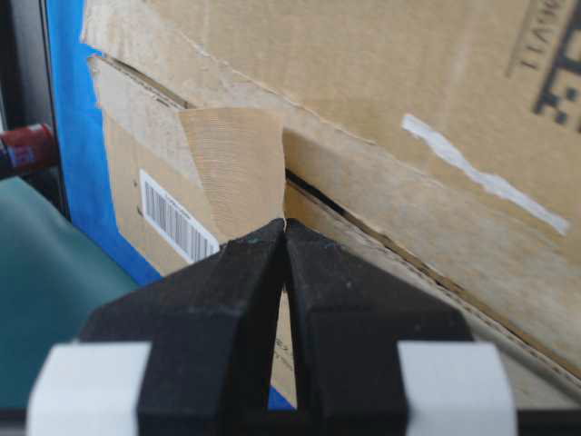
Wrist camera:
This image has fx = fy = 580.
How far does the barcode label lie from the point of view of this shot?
23.0 cm

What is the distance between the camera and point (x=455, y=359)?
6.6 cm

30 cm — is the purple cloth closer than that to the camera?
I don't see the purple cloth anywhere in the frame.

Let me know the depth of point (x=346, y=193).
15.0 cm

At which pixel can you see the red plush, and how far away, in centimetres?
I can't spot any red plush.

